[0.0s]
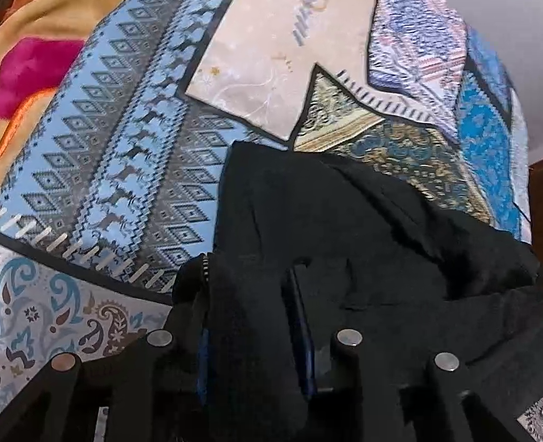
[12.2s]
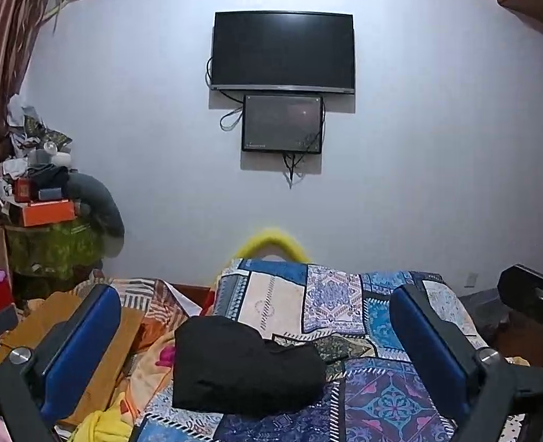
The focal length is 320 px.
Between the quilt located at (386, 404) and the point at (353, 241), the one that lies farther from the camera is the point at (353, 241).
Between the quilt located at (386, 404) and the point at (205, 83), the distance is 1598 millimetres.
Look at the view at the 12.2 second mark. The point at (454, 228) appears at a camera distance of 1669 millimetres.
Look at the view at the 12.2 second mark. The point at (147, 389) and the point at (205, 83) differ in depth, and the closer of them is the point at (147, 389).
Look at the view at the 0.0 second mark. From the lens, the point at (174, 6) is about 192 millimetres away.
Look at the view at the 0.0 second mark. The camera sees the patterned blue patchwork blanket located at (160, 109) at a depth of 201 millimetres.
